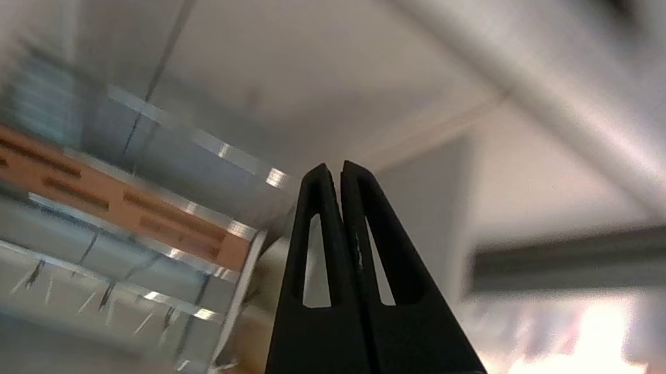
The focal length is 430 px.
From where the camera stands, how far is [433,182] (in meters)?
0.457

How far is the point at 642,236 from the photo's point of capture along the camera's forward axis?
63.3 centimetres

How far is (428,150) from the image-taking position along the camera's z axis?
19.86 inches

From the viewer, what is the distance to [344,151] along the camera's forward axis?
2.093 feet

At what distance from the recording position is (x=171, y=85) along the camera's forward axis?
0.616 meters

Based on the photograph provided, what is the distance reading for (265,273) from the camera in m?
0.497

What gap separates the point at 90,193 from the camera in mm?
440

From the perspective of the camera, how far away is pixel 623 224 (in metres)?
0.639

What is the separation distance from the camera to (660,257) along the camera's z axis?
603 mm
